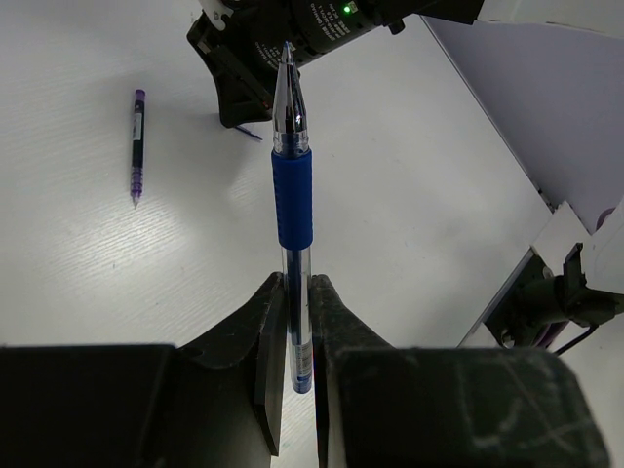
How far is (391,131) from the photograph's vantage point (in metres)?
0.551

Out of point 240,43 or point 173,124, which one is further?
point 173,124

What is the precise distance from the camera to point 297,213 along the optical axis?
0.106 meters

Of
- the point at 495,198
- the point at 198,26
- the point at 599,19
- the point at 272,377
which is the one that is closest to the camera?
the point at 272,377

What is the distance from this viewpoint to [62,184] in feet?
1.034

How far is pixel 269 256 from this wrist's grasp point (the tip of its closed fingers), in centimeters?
24.4

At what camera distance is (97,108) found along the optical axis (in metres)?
0.351

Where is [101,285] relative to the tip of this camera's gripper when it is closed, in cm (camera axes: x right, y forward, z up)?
(-16.6, 15.7, -2.1)

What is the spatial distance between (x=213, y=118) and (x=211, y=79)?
0.168ft

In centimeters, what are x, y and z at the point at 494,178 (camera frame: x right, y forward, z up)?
(30.7, 64.7, 10.3)

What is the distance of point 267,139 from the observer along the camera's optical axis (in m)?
0.436

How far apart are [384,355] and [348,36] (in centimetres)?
28.4

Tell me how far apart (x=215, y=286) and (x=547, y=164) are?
2.237 feet

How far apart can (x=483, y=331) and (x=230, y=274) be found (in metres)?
0.350

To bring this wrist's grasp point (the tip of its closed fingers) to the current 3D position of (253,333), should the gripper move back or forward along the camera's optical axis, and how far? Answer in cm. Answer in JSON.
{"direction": "back", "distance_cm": 6.3}

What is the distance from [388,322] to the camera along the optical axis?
1.437 ft

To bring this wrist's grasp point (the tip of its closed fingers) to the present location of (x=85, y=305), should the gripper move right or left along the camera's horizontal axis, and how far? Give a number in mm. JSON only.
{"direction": "left", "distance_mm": 174}

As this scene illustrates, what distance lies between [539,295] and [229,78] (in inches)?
19.06

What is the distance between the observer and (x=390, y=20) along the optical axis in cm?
24.1

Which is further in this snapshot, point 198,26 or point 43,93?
point 43,93

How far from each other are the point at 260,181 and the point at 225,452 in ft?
1.223

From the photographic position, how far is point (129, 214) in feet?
1.097

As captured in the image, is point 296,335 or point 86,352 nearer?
point 86,352

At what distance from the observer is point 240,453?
63mm

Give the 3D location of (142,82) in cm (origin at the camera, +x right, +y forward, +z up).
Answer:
(-17.4, 38.2, 15.8)

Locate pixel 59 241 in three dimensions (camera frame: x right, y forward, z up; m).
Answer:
(-0.203, 0.301, -0.001)

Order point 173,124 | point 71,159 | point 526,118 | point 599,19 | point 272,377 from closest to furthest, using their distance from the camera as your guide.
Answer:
point 272,377 → point 599,19 → point 71,159 → point 173,124 → point 526,118
